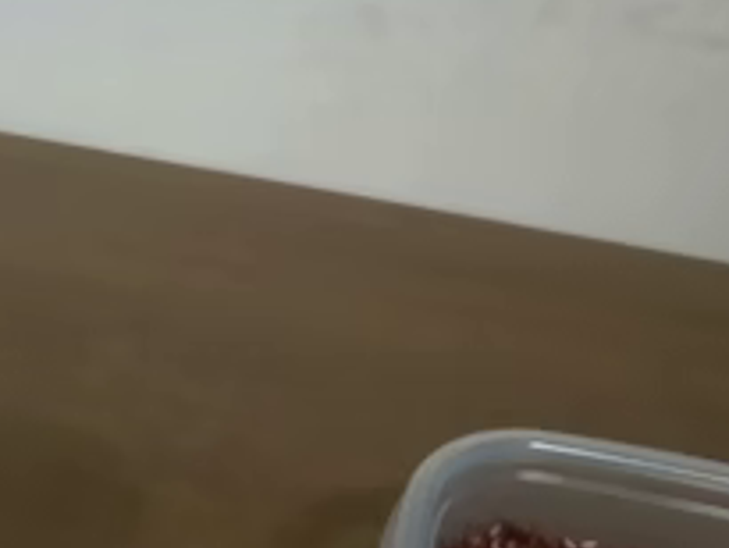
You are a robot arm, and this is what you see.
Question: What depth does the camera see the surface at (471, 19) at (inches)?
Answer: 23.3 inches

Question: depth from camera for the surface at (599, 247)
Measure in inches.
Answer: 24.6 inches

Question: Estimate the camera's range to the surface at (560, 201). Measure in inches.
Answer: 24.6 inches

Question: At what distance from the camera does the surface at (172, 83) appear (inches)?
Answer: 24.7 inches

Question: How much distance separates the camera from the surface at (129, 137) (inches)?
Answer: 25.3 inches

